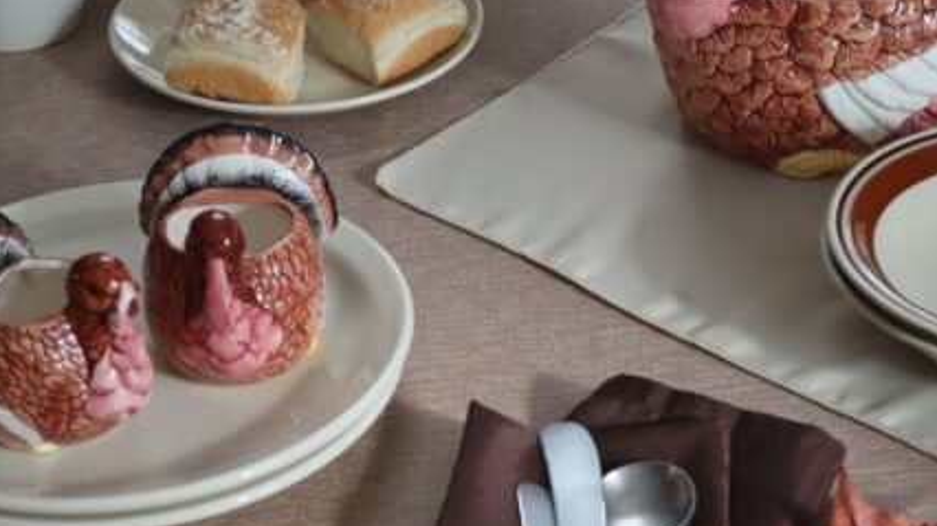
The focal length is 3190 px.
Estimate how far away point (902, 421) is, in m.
1.39
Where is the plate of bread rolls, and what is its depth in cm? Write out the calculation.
Location: (293, 20)
Opposite edges: (108, 25), (478, 16)
Apparent size = √((478 − 108)² + (25 − 16)²) = 370 px
Real size ≈ 19.3 cm
Depth = focal length × real size ÷ apparent size = 3190 × 19.3 ÷ 370 = 166.4 cm
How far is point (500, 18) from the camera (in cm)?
175.3
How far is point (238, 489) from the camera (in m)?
1.33
